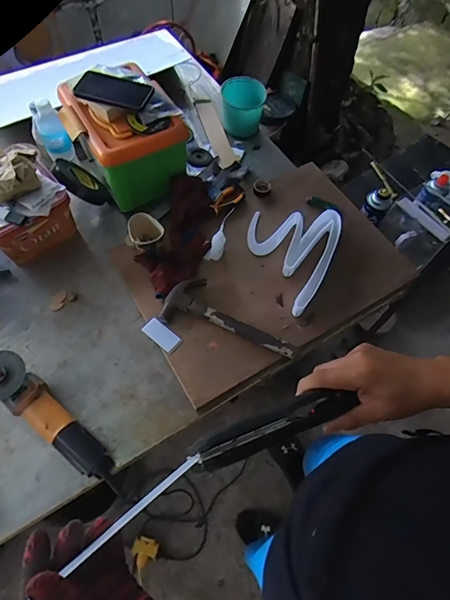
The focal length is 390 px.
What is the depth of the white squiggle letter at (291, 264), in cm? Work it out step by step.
Opposite edges: (295, 211), (296, 318)
True size ≈ 24.4 cm
Size in the image = √((296 - 295)² + (318 - 211)²) = 107 px
Depth = focal length × true size / size in the image = 390 × 24.4 / 107 = 88.9 cm
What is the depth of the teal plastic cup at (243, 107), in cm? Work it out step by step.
Opposite edges: (243, 76), (243, 138)
True size ≈ 17.4 cm
Size in the image = 138 - 76 = 62 px
Depth = focal length × true size / size in the image = 390 × 17.4 / 62 = 109.5 cm
